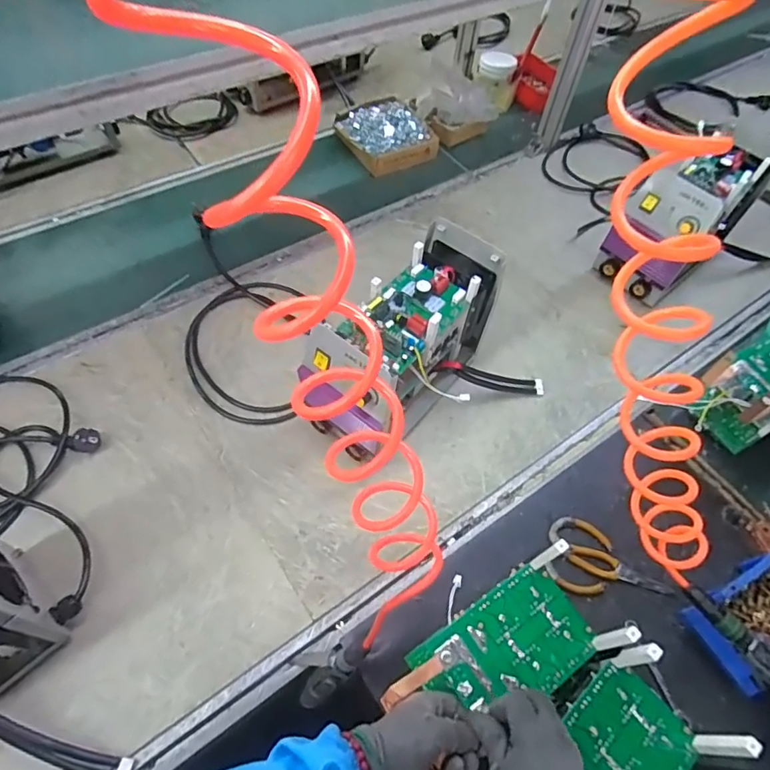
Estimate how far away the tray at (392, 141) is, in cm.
123.0
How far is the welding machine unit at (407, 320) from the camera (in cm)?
79.8
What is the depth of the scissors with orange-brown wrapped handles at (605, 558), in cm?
73.8
